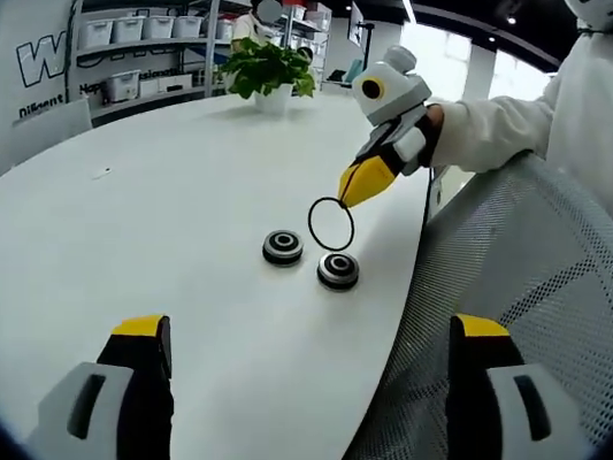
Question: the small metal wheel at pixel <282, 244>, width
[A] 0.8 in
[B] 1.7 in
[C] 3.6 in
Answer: B

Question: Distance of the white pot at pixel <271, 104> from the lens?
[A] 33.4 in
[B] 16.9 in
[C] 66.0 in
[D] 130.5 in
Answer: A

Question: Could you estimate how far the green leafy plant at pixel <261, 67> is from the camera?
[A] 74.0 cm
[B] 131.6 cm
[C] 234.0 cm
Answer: A

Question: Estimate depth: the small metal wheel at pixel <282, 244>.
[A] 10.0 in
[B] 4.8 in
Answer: A

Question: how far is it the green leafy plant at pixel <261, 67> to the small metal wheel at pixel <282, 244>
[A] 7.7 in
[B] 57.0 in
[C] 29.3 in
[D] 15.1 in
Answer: C

